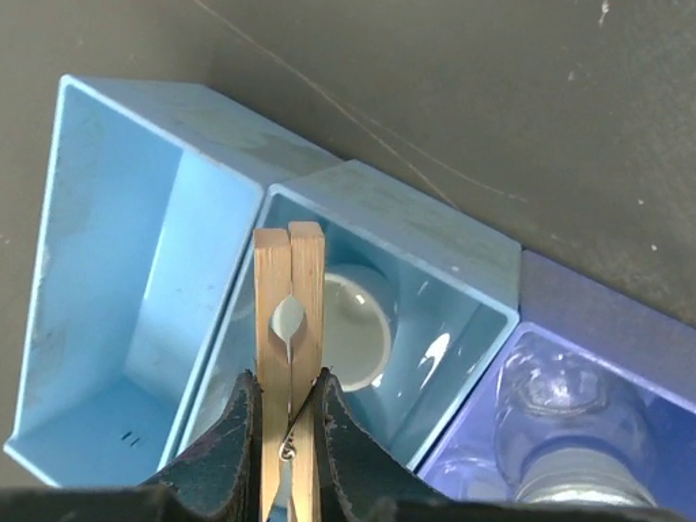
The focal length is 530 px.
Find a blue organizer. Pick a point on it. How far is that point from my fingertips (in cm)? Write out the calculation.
Where the fingertips would meet: at (295, 388), depth ~ 14.9 cm
Blue organizer: at (162, 167), depth ~ 22.2 cm
Forward = object depth - fingertip depth = 22.2 - 14.9 = 7.3 cm
Right of the fingertips ~ -5.7 cm
Down from the fingertips ~ -8.2 cm
Distance = sqrt(forward**2 + right**2 + down**2) = sqrt(7.3**2 + (-5.7)**2 + (-8.2)**2) = 12.4 cm
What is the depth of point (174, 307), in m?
0.26
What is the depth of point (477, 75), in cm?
18.0
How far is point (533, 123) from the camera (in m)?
0.18
